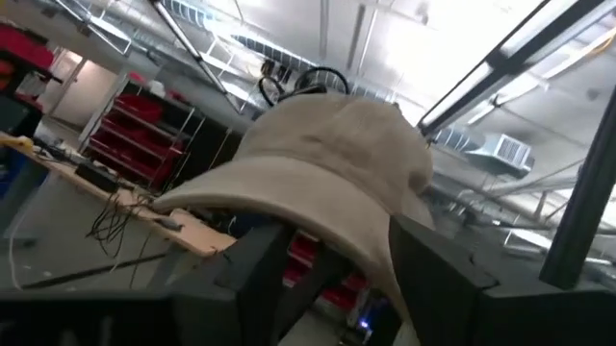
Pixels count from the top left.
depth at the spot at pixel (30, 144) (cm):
191
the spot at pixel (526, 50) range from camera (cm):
139
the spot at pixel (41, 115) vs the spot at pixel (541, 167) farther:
spot at pixel (541, 167)
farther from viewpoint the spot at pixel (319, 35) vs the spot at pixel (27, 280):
spot at pixel (319, 35)
